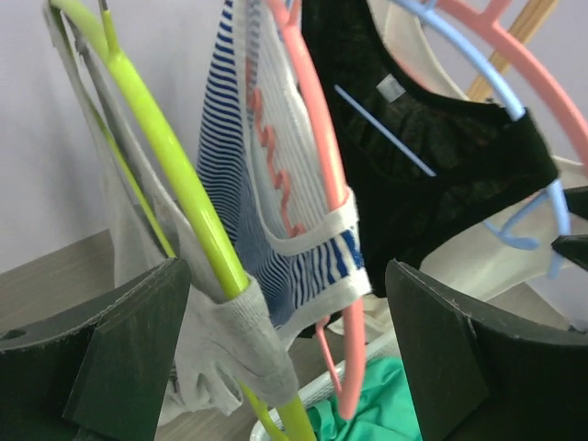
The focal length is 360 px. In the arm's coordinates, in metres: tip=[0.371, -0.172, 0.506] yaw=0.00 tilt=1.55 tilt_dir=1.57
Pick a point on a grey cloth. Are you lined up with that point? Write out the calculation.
Grey cloth: pixel (227, 342)
Spot straight below the gripper: (240, 407)
Gap right in the picture ~ -0.021 m
Gap up in the picture ~ -0.019 m (as if seen from straight overhead; perspective puts the point's pixel above the landing spot)
Picture right, in the arm's axes = (cos(yaw), sin(yaw)) = (cos(0.00), sin(0.00)) = (1.000, 0.000)
Picture up, in the arm's axes = (-sin(yaw), cos(yaw)) = (0.000, 1.000)
Move = gap right * picture right + gap up * picture up = -0.021 * (1.000, 0.000) + (-0.019) * (0.000, 1.000) = (-0.021, -0.019) m
Target = tip + move = (0.371, -0.172) + (-0.021, -0.019) = (0.350, -0.191) m
Length of the move = sqrt((-0.021)**2 + (-0.019)**2) = 0.028 m
Lined up (within 0.02 m)? 0.028 >= 0.02, so no
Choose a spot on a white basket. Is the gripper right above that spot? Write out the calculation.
White basket: pixel (319, 390)
Spot straight below the gripper: (240, 407)
Gap right in the picture ~ 0.114 m
Gap up in the picture ~ 0.049 m
Picture right, in the arm's axes = (cos(yaw), sin(yaw)) = (cos(0.00), sin(0.00)) = (1.000, 0.000)
Picture up, in the arm's axes = (-sin(yaw), cos(yaw)) = (0.000, 1.000)
Move = gap right * picture right + gap up * picture up = 0.114 * (1.000, 0.000) + 0.049 * (0.000, 1.000) = (0.114, 0.049) m
Target = tip + move = (0.371, -0.172) + (0.114, 0.049) = (0.485, -0.123) m
Length of the move = sqrt(0.114**2 + 0.049**2) = 0.124 m
Lined up (within 0.02 m)? 0.124 >= 0.02, so no
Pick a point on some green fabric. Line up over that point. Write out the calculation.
Green fabric: pixel (384, 417)
Spot straight below the gripper: (240, 407)
Gap right in the picture ~ 0.200 m
Gap up in the picture ~ 0.014 m (as if seen from straight overhead; perspective puts the point's pixel below the landing spot)
Picture right, in the arm's axes = (cos(yaw), sin(yaw)) = (cos(0.00), sin(0.00)) = (1.000, 0.000)
Picture up, in the arm's axes = (-sin(yaw), cos(yaw)) = (0.000, 1.000)
Move = gap right * picture right + gap up * picture up = 0.200 * (1.000, 0.000) + 0.014 * (0.000, 1.000) = (0.200, 0.014) m
Target = tip + move = (0.371, -0.172) + (0.200, 0.014) = (0.571, -0.158) m
Length of the move = sqrt(0.200**2 + 0.014**2) = 0.200 m
Lined up before moving (within 0.02 m)? 0.200 >= 0.02, so no
